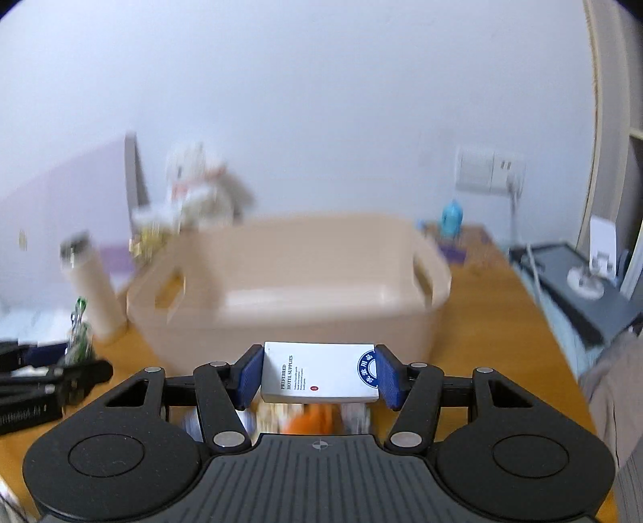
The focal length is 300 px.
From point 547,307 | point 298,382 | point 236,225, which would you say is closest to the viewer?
point 298,382

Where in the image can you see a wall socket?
(488, 169)

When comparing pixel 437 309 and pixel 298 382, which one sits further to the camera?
pixel 437 309

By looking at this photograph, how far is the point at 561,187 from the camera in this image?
529mm

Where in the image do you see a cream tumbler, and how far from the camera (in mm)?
(93,290), 327 mm

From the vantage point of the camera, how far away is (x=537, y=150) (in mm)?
503

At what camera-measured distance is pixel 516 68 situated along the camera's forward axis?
0.415 m

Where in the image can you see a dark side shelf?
[601,312]

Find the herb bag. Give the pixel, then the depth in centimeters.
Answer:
(80, 334), 16.6 centimeters

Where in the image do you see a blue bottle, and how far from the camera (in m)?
(451,217), 0.551 m

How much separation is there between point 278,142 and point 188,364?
52.1 cm

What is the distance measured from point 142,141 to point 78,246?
46.7cm

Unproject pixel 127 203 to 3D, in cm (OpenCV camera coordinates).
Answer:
(-48.6, -20.0, 63.2)

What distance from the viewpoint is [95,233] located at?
67.6 cm

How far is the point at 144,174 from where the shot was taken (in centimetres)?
67.1

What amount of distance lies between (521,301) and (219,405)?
17.82 inches

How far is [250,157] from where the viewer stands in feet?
2.051

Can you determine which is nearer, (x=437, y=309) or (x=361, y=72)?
(x=437, y=309)

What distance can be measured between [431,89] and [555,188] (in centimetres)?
38.6

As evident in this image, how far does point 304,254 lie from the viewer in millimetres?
402

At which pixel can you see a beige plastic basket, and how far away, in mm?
(305, 277), 418 mm

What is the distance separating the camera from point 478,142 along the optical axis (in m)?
0.529

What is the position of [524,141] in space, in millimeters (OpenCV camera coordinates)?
(461, -316, 500)
